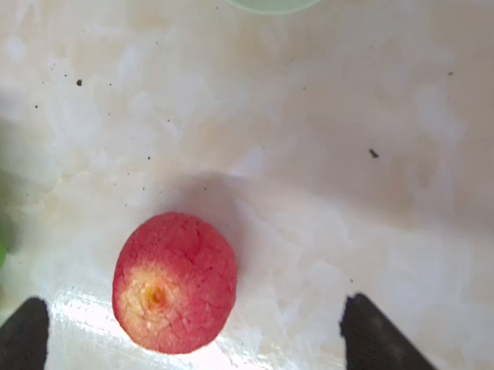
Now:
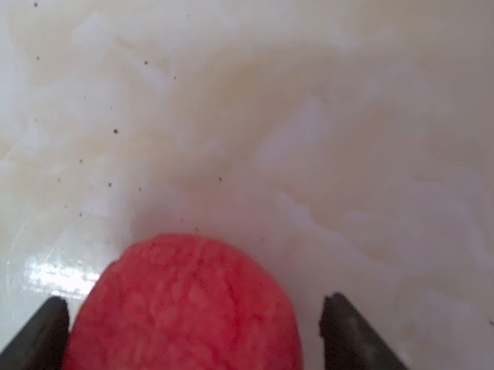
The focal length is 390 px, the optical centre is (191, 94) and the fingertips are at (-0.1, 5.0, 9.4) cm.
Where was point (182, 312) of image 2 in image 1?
[173, 238]
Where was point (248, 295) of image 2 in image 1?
[207, 238]
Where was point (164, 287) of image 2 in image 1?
[167, 228]
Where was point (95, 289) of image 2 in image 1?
[134, 232]
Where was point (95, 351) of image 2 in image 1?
[132, 253]
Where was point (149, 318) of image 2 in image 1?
[158, 239]
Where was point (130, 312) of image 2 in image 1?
[149, 238]
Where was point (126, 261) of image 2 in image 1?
[150, 221]
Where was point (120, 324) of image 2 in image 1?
[145, 242]
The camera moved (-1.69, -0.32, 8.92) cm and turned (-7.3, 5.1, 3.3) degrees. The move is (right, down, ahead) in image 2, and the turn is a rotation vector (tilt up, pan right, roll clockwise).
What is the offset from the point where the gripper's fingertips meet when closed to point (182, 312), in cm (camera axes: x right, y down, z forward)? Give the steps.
In image 1: (173, 238)
Lens distortion: small
With the camera's turn undone = (173, 238) rotated by (7.3, -5.1, -3.3) degrees = (146, 186)
Parallax in y = 186 - 312 = -126 px
Pixels from centre = 186 - 94 = 92 px
Depth = (focal length * move down - pixels from centre * move ahead) / parallax = (390 * (-0.32) - 92 * 8.92) / (-126) = (-124.8 - 820.64) / (-126) = -945.44 / (-126) = 7.5 cm
Right of the camera ~ -0.2 cm
Down from the camera ~ 3.9 cm
From the fingertips = (right, down, depth) - fingertips = (-0.2, 3.9, 7.5) - (-0.1, 5.0, 9.4) = (-0.1, -1.1, -1.9) cm
Would closing now pinch that exact spot? no
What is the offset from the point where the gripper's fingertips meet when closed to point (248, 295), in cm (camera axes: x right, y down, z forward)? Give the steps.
In image 1: (207, 238)
Lens distortion: small
With the camera's turn undone = (207, 238) rotated by (7.3, -5.1, -3.3) degrees = (179, 184)
Parallax in y = 184 - 295 = -111 px
Pixels from centre = 184 - 94 = 90 px
Depth = (focal length * move down - pixels from centre * move ahead) / parallax = (390 * (-0.32) - 90 * 8.92) / (-111) = (-124.8 - 802.8) / (-111) = -927.6 / (-111) = 8.4 cm
Right of the camera ~ 1.2 cm
Down from the camera ~ 4.0 cm
From the fingertips = (right, down, depth) - fingertips = (1.2, 4.0, 8.4) - (-0.1, 5.0, 9.4) = (1.3, -1.0, -1.0) cm
Would closing now pinch that exact spot? maybe
